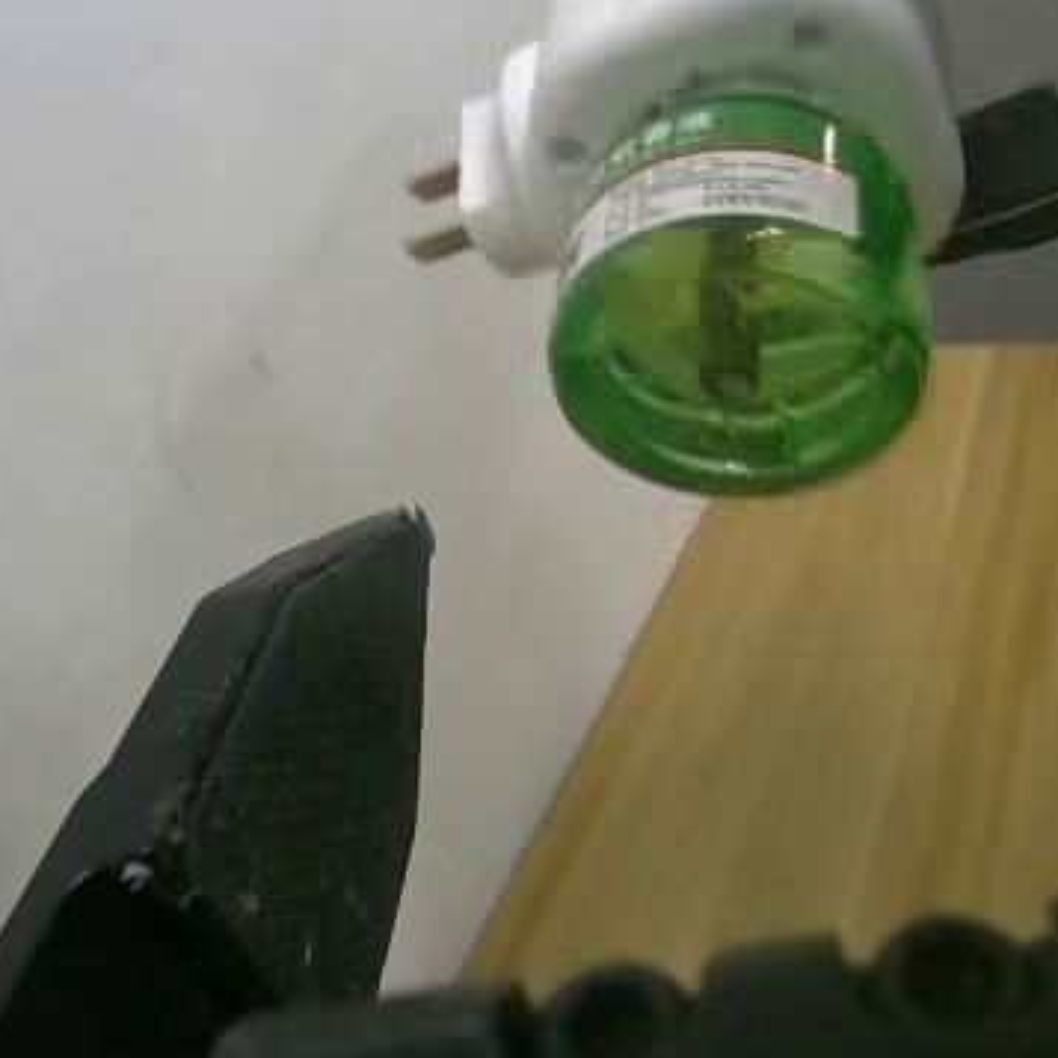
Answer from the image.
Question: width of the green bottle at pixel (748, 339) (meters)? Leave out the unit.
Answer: 0.04

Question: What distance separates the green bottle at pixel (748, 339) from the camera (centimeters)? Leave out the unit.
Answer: 13

